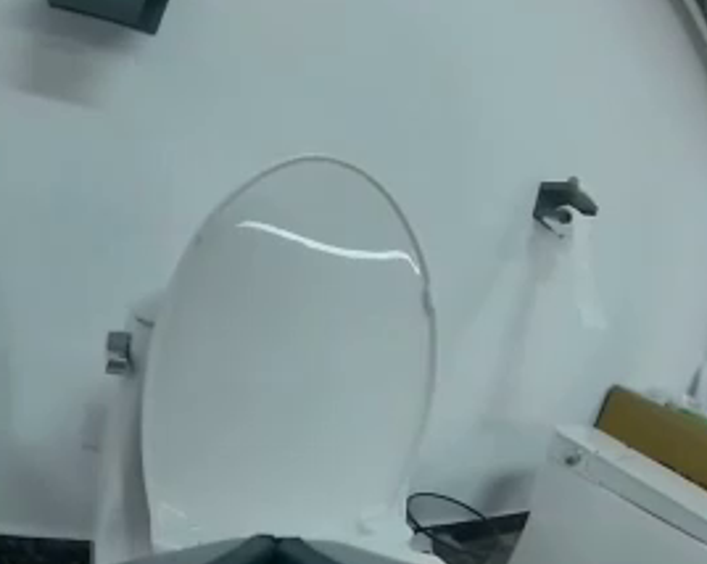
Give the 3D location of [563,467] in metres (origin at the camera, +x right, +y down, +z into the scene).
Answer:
(0.594, 0.482, 0.992)

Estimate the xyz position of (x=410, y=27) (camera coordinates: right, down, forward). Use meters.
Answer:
(0.131, -0.523, 0.786)

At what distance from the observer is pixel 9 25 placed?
0.42m

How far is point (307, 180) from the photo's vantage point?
436 mm

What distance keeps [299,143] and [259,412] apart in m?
0.49

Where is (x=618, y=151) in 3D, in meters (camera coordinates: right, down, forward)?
(0.930, -0.470, 1.322)

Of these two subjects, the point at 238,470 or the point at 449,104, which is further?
the point at 449,104

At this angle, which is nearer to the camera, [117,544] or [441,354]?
[117,544]

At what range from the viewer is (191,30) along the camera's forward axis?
56.8 centimetres

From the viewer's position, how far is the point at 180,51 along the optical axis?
22.21 inches

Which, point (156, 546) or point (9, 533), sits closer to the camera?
point (156, 546)

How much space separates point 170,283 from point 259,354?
0.383 feet

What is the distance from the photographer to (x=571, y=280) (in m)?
1.25

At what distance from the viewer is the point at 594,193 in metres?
1.26

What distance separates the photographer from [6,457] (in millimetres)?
467

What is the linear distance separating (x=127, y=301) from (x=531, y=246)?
3.299 feet

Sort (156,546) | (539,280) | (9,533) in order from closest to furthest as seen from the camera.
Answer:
(156,546), (9,533), (539,280)

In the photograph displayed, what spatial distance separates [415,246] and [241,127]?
0.35m

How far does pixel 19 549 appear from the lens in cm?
46.4

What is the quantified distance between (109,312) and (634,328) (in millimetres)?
1927

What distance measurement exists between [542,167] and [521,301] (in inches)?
14.47

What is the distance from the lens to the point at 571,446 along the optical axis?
3.252ft

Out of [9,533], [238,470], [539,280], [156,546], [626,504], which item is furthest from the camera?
[539,280]
